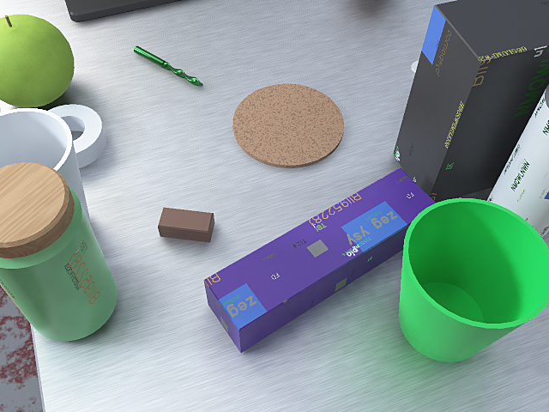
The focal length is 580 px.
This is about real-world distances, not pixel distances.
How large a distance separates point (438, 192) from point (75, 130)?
323 mm

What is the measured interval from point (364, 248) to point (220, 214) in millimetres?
127

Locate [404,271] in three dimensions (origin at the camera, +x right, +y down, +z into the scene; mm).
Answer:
(80, 41, 358)

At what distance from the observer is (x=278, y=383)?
1.300ft

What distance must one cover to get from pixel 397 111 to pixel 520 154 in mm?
158

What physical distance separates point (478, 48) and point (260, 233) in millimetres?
211

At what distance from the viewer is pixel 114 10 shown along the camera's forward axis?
620 mm

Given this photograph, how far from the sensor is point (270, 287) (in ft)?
1.292

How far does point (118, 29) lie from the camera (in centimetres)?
61.2

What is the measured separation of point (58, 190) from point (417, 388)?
26.5cm

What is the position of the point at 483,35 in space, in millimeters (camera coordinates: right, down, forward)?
(134, -109, 373)

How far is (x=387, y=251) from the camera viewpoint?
43.8 cm

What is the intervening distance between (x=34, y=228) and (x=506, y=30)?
31.3 centimetres

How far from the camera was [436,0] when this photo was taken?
0.650 m

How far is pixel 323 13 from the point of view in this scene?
2.077ft

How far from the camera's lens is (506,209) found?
0.374 m

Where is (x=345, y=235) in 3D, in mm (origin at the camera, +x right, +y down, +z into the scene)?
(51, 21, 419)

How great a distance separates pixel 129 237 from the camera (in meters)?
0.463
